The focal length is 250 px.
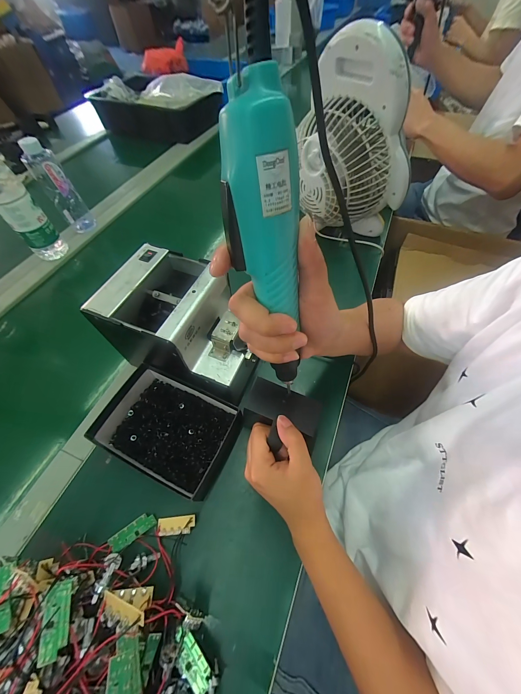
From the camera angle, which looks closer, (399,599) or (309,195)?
(399,599)

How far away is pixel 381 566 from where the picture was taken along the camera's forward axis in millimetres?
290

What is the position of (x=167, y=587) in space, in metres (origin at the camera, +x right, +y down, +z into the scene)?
(-0.097, 0.251, 0.265)

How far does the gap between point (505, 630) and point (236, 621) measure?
0.749 ft

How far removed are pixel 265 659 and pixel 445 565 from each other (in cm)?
19.5

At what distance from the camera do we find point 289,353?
0.679 ft

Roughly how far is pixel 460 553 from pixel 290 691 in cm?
37.2

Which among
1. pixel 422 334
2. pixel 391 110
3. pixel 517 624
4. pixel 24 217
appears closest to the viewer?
pixel 517 624

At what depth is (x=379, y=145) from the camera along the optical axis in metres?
0.408

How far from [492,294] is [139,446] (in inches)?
17.29

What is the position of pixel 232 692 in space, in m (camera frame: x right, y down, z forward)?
(-0.025, 0.314, 0.231)

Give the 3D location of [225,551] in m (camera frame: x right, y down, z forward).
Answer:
(-0.039, 0.231, 0.287)

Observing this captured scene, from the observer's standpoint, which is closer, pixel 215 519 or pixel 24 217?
pixel 215 519

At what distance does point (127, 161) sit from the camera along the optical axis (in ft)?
3.402

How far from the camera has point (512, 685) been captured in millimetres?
139

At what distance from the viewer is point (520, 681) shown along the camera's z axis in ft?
0.446

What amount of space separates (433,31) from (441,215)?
48.0cm

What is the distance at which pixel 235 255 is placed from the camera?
163 millimetres

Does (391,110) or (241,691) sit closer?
(241,691)

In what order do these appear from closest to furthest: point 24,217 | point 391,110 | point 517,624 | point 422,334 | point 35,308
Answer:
point 517,624 < point 422,334 < point 391,110 < point 24,217 < point 35,308

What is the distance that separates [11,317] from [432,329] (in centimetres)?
79.2

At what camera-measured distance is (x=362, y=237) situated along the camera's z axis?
1.804 feet

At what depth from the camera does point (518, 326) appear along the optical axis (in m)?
0.220
